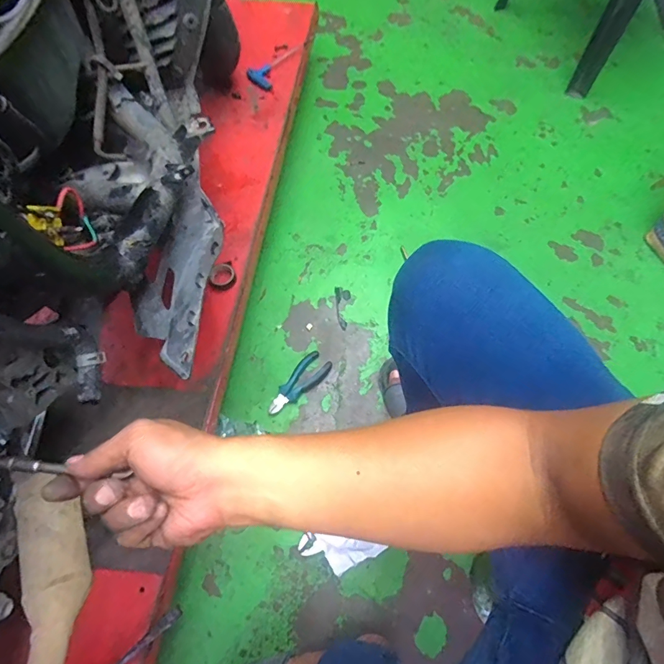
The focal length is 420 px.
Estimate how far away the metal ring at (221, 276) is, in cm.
77.1
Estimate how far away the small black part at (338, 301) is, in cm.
91.5
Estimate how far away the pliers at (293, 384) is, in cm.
83.7
